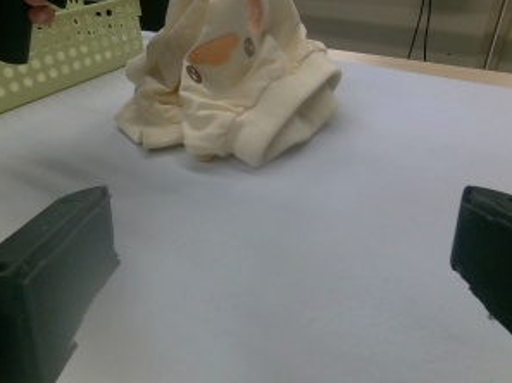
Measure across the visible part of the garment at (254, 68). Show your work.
Actual span ≈ 16.3 cm
Endpoints: (145, 47), (337, 84)
Span in pixels = sqrt((337 - 145)^2 + (84 - 47)^2) = 196 px
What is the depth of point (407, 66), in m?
0.471
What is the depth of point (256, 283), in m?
0.192
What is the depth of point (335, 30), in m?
1.524
